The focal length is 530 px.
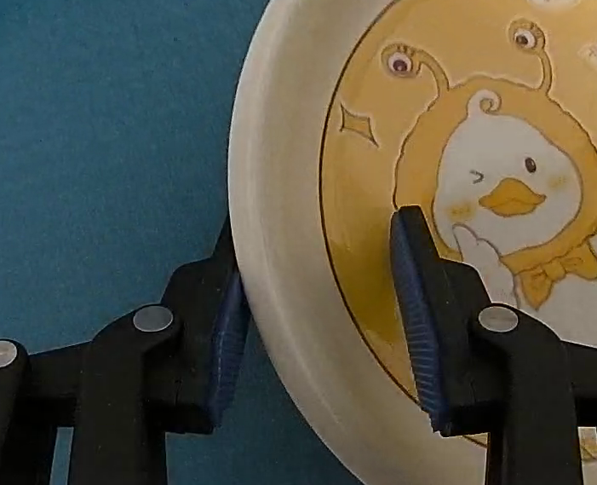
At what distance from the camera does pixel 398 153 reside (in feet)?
0.465

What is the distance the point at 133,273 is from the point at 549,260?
0.121 metres

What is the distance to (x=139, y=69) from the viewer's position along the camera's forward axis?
5.89 inches

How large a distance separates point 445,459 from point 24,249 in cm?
12.7

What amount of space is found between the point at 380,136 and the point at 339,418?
3.02 inches

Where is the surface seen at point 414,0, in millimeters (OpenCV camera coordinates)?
(35, -71, 142)

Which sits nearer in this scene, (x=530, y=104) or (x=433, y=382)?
(x=433, y=382)

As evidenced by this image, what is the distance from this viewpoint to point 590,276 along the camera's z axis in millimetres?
145

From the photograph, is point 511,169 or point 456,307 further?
point 511,169

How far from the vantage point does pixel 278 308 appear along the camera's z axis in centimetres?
10.6

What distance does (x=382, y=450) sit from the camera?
10.3cm

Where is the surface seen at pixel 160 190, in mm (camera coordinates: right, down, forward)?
(-40, -14, 148)

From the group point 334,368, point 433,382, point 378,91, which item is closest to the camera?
point 433,382

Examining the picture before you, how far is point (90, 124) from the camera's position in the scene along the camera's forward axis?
0.484ft

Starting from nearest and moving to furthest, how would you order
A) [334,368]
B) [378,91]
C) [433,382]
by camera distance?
1. [433,382]
2. [334,368]
3. [378,91]

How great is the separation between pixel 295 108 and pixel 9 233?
0.095 meters

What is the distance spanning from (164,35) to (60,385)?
0.114 m

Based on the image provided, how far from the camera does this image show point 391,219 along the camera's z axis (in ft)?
0.412

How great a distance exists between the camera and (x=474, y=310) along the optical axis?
0.290 feet

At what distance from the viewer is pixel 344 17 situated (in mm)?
130

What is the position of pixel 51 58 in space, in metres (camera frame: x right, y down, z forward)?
(-0.080, -0.054, 0.147)

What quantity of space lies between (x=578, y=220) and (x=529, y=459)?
0.362 feet

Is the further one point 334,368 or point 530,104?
point 530,104
